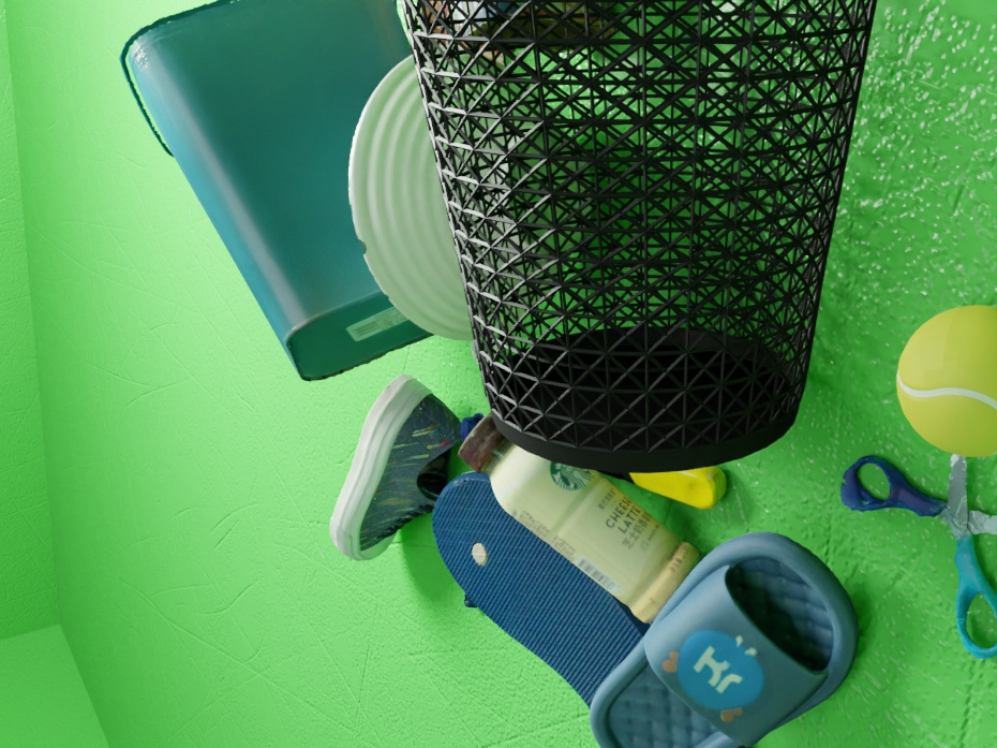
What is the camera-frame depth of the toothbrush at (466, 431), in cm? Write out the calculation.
Edges: (473, 414), (465, 605)
Real size across the view: about 16.1 cm
Size in pixels = sqrt((473 - 465)^2 + (605 - 414)^2) = 191 px
Focal length: about 980 px
Distance from the camera = focal length * real size / size in pixels = 980 * 16.1 / 191 = 82.6 cm
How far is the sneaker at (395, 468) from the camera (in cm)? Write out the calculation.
Edges: (419, 381), (357, 561)
Real size across the view: about 16.8 cm
Size in pixels = sqrt((419 - 357)^2 + (561 - 381)^2) = 190 px
Distance from the camera = focal length * real size / size in pixels = 980 * 16.8 / 190 = 86.7 cm
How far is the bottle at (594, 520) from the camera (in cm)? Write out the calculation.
Edges: (471, 429), (675, 590)
Real size across the view: about 16.4 cm
Size in pixels = sqrt((675 - 471)^2 + (590 - 429)^2) = 260 px
Distance from the camera = focal length * real size / size in pixels = 980 * 16.4 / 260 = 61.8 cm
